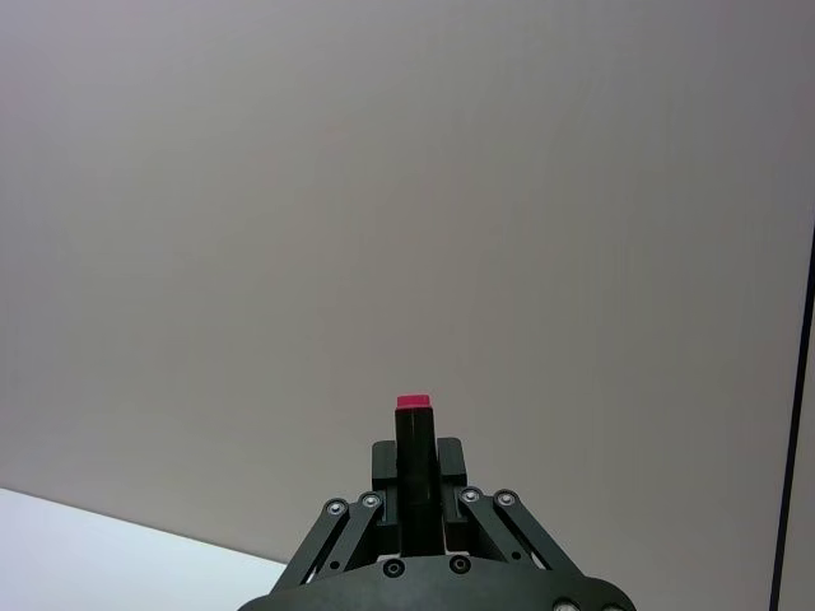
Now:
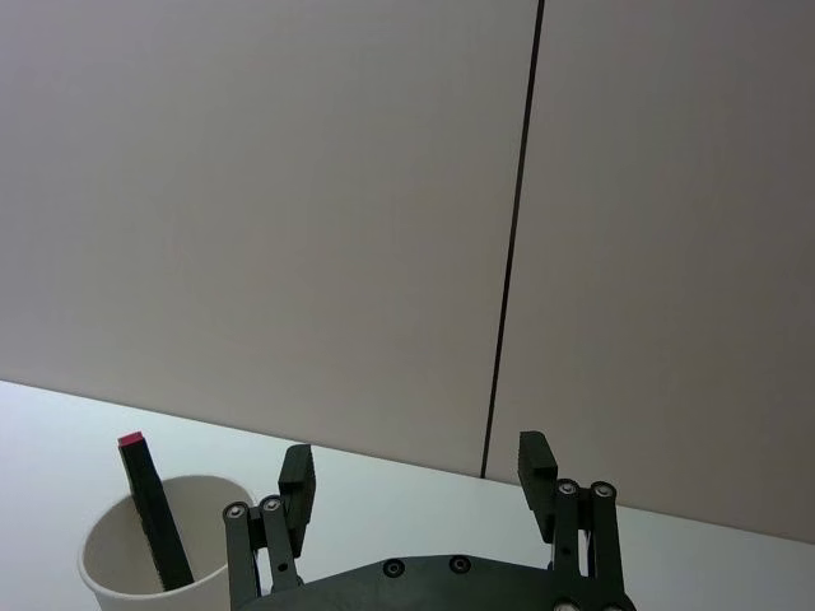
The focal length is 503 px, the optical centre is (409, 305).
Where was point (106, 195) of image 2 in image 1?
[248, 326]
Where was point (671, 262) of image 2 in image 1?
out of view
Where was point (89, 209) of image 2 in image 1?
[229, 342]
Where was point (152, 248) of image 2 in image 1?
[295, 386]
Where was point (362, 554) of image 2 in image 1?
out of view
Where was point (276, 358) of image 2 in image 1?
hidden
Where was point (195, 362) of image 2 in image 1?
hidden
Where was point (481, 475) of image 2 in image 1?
out of view
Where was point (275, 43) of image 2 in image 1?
[455, 151]
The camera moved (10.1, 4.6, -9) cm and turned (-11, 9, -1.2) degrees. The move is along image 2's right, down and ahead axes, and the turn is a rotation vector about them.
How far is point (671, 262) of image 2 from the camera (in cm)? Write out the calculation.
In image 1: out of view, so can't triangulate
Depth by eye: about 44.2 cm
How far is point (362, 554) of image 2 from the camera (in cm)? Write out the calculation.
In image 1: out of view, so can't triangulate
Depth by eye: about 45.4 cm
